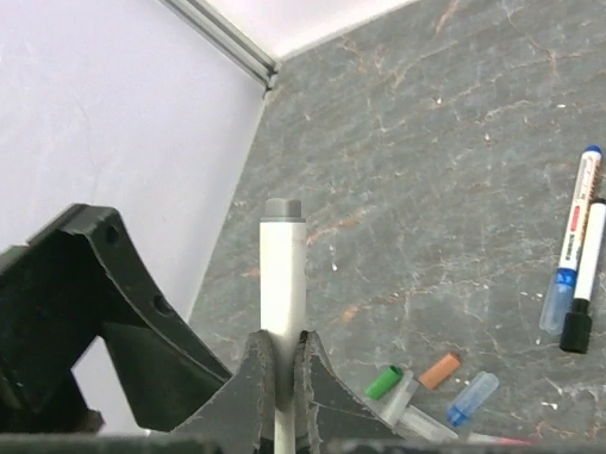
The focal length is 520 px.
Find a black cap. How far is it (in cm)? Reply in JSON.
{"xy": [575, 339], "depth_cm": 31.2}
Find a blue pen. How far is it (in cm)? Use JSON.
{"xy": [564, 277], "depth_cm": 33.0}
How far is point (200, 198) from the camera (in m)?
0.761
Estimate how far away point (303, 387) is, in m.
0.101
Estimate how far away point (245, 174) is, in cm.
70.0
